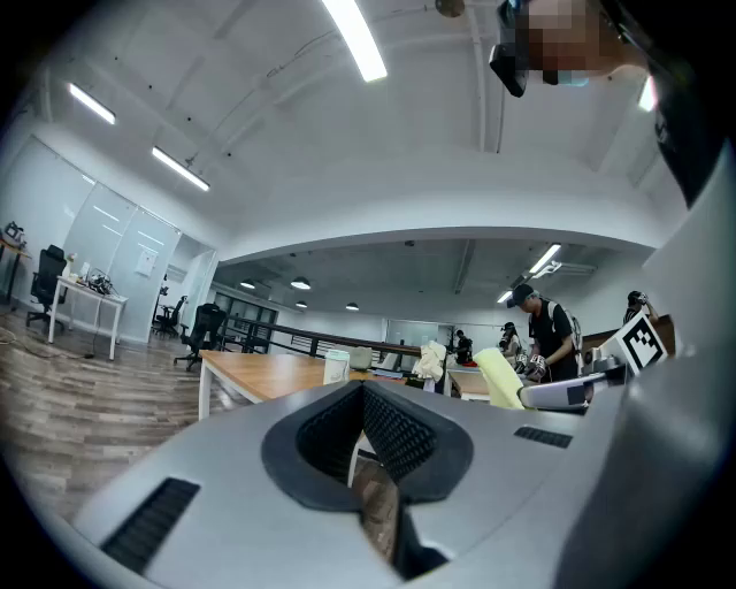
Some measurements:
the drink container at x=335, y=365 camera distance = 1.9 ft
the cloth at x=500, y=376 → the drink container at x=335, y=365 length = 1.6 ft
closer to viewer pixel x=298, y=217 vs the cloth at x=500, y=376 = the cloth at x=500, y=376
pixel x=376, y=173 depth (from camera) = 6.9 ft
